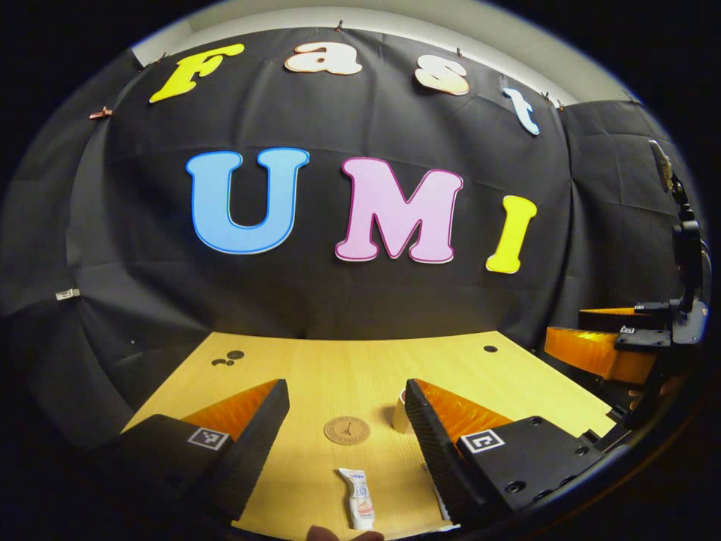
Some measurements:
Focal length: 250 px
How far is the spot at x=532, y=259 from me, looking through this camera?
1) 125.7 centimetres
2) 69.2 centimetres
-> 2) 69.2 centimetres
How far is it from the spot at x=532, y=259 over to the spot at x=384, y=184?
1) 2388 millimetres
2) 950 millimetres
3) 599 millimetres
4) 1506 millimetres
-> 3) 599 millimetres
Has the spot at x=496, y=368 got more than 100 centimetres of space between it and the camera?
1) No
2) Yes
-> 1) No
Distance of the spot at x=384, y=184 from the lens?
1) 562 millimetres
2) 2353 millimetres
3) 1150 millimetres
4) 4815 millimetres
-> 1) 562 millimetres
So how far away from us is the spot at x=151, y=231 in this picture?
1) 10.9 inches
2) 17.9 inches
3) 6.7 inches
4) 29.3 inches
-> 2) 17.9 inches
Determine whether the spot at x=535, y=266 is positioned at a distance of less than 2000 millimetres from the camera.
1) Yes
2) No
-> 1) Yes
